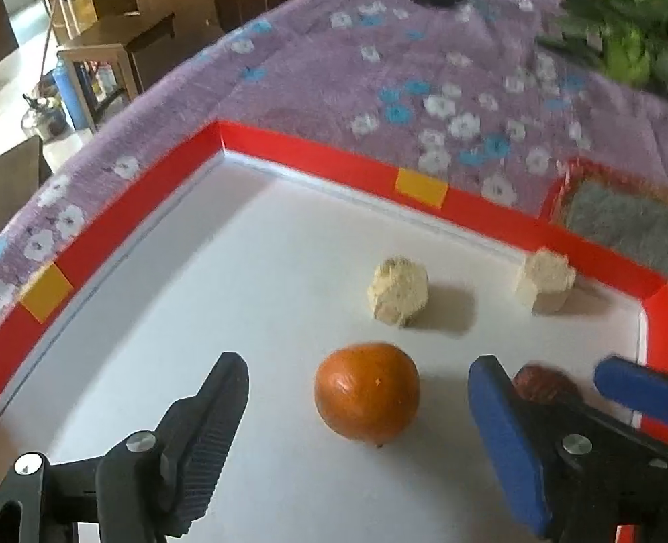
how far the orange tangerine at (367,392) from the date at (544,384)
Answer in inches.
~2.8 inches
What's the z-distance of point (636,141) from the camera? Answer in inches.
~10.4 inches
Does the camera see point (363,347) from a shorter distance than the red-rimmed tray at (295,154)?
yes
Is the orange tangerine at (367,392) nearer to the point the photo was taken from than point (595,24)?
yes
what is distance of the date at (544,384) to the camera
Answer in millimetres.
~137 millimetres
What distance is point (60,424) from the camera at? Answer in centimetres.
~13.8 centimetres
